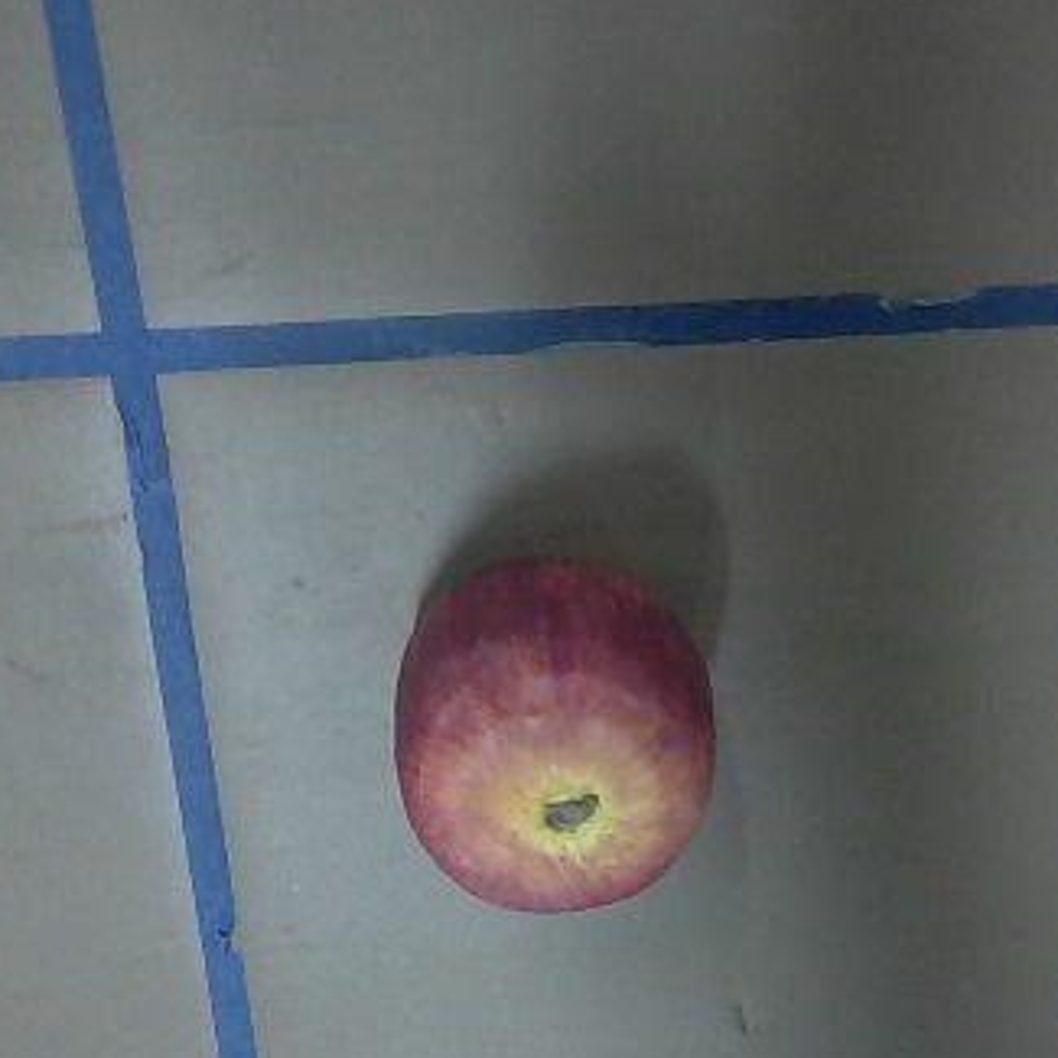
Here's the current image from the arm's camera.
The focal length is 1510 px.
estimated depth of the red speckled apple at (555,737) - 31.8 centimetres
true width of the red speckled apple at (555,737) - 7.0 centimetres
